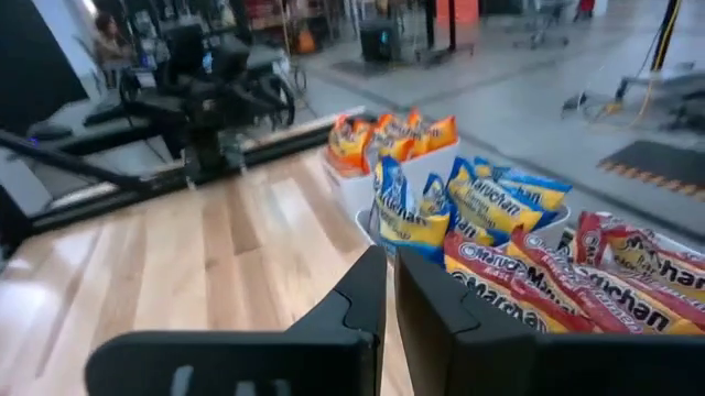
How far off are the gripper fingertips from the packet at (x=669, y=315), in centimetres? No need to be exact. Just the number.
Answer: 21
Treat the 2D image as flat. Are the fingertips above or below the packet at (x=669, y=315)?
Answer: above
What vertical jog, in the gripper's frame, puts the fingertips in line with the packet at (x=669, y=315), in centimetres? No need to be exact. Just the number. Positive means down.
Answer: 8
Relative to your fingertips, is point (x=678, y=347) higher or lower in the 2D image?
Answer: lower
